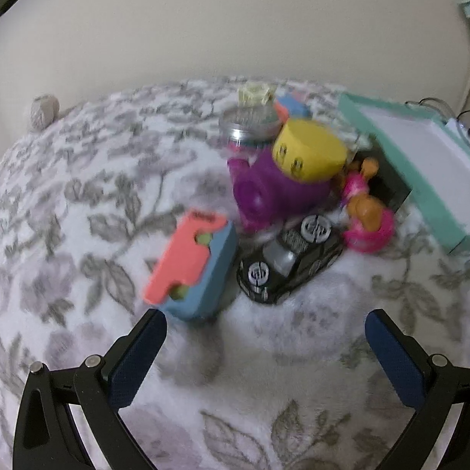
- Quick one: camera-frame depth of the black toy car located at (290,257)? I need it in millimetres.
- 125 millimetres
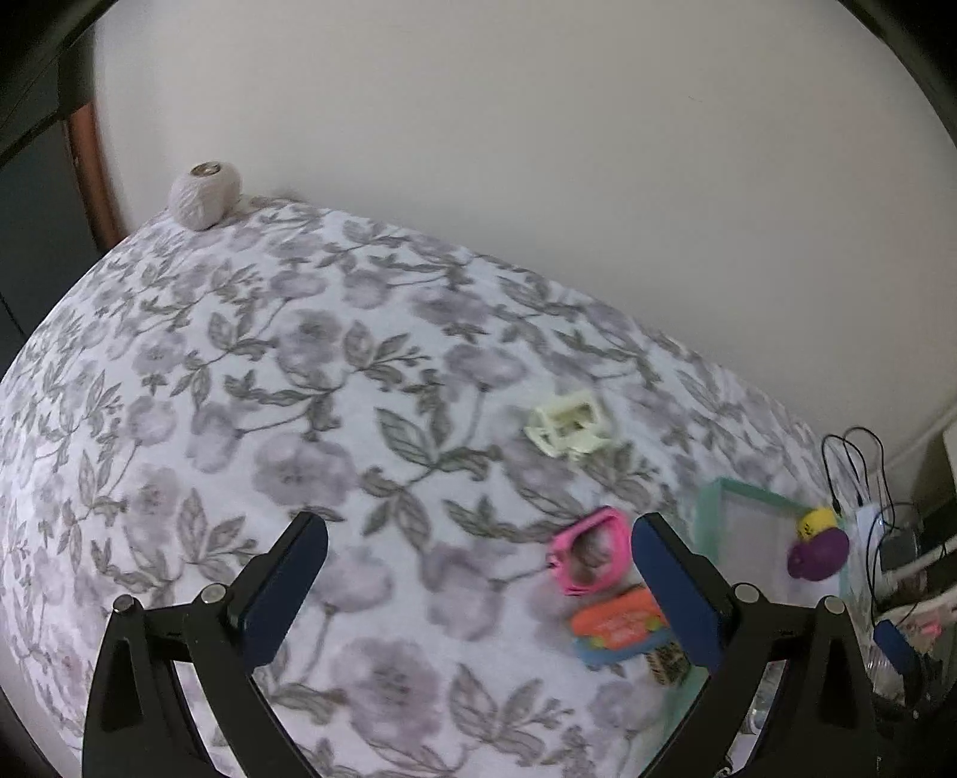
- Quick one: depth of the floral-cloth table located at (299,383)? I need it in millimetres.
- 258 millimetres
